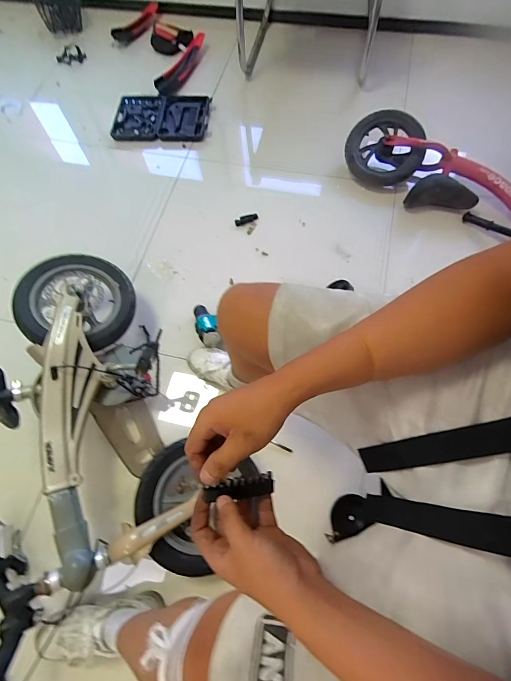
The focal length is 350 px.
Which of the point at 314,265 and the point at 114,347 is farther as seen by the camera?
the point at 314,265

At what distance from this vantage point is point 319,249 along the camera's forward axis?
1155 millimetres

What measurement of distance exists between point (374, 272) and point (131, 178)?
4.365 ft

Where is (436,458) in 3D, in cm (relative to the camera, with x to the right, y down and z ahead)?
(19.0, 12.5, 36.5)

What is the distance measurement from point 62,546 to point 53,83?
182.3 centimetres

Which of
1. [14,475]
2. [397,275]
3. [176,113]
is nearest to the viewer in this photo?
[14,475]

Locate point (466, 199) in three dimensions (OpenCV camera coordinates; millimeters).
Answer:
(702, -470, 1157)

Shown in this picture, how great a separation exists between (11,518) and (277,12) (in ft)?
7.293

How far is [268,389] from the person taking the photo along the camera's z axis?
0.351 m

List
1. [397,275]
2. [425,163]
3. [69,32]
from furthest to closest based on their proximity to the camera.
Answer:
[69,32]
[425,163]
[397,275]

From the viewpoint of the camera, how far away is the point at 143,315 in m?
1.072

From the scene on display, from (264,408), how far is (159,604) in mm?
674

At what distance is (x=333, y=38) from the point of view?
65.12 inches

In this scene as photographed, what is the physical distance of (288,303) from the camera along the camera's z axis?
0.445 meters

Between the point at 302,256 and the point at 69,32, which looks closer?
the point at 302,256

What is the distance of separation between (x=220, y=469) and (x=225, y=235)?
3.219ft

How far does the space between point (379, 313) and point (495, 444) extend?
0.166 metres

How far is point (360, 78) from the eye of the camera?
1.421 metres

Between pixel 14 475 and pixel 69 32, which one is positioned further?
pixel 69 32

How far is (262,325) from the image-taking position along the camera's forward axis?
482mm

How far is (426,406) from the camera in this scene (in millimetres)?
384

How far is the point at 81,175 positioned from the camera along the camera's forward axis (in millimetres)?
1748

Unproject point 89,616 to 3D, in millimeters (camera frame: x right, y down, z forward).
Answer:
(-340, 564, 708)
